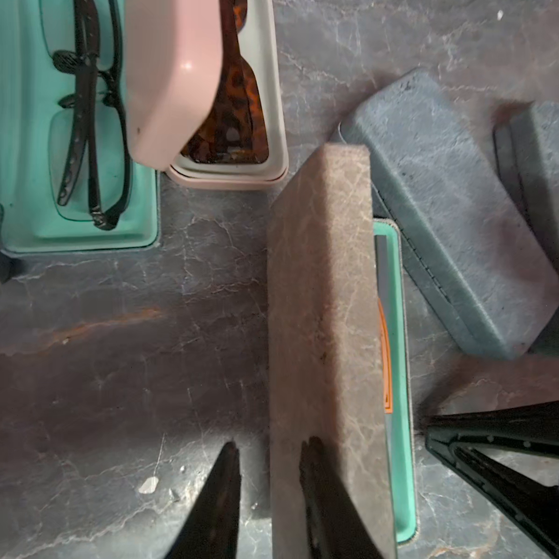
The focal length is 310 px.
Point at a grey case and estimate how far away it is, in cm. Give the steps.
Location: (476, 264)
Edge pixels: (374, 95), (527, 348)
Span in the image = sqrt((527 - 374)^2 + (348 - 95)^2) = 296 px
True span: about 16.1 cm
Distance from the camera = focal length * true span / span in the image = 310 * 16.1 / 296 = 16.9 cm
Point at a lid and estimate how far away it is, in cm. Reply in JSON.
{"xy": [172, 30], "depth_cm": 9.6}
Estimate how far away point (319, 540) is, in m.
0.07
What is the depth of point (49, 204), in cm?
14.1
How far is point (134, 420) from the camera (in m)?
0.15
